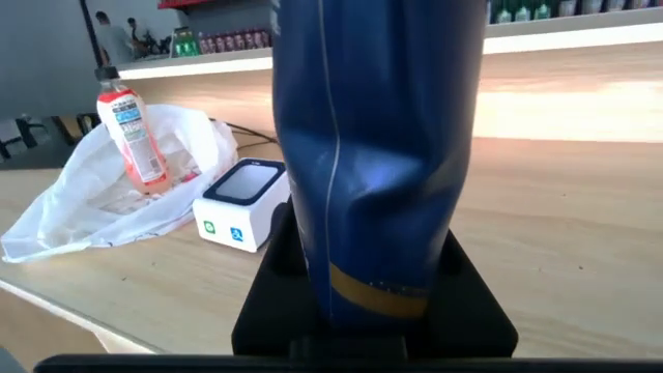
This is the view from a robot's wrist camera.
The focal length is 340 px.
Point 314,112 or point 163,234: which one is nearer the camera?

Point 314,112.

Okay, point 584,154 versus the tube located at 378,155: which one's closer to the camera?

The tube located at 378,155.

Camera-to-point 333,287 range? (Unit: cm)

About 6.3 cm.

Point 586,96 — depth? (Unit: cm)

About 45.3 cm.

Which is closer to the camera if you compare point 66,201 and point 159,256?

Point 159,256.

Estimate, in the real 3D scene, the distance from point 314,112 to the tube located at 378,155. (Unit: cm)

About 1.2 cm.

